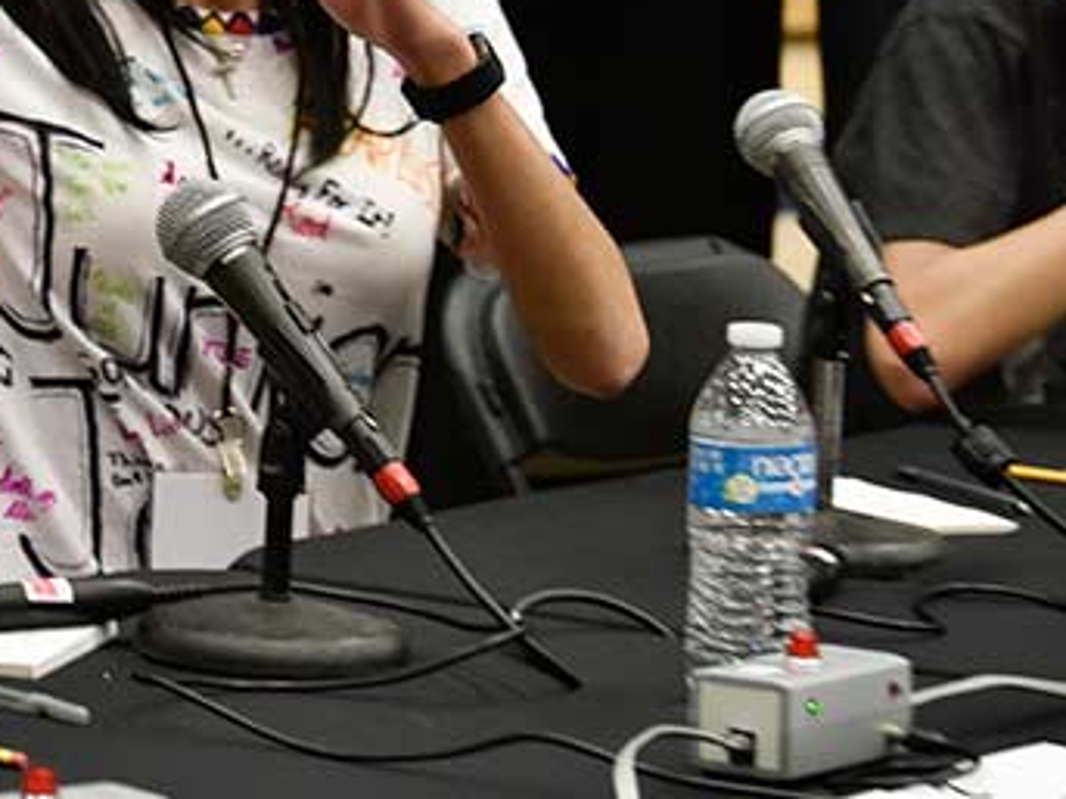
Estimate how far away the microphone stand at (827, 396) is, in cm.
422.0
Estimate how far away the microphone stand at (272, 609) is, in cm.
393.8
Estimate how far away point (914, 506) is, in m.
4.391
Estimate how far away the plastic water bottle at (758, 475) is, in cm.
405.1
